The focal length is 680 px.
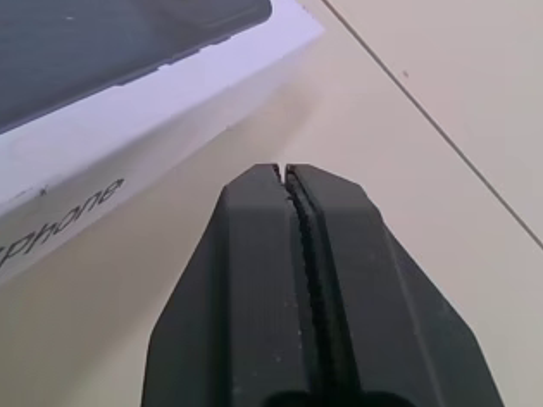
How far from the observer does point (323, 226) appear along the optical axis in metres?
0.08

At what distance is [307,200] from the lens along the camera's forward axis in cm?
8.3

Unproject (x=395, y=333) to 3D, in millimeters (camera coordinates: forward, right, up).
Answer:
(65, 11, -12)

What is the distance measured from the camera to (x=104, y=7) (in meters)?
0.12

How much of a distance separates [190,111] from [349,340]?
6.8cm

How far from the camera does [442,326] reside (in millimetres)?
69

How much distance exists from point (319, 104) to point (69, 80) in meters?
0.12

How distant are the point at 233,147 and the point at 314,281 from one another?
0.361ft

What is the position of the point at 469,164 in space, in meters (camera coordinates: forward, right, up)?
(0.241, 0.068, 0.014)

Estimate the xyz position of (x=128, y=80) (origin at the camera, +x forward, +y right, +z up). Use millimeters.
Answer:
(111, -24, 21)

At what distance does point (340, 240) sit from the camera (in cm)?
7.4

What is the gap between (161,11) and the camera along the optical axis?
0.13 metres

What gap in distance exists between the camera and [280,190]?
0.09 metres

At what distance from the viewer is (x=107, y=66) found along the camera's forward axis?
109 millimetres

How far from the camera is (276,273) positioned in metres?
0.07

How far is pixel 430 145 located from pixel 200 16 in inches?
4.66

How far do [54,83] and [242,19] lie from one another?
0.06 metres

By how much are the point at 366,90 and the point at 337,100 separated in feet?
0.05
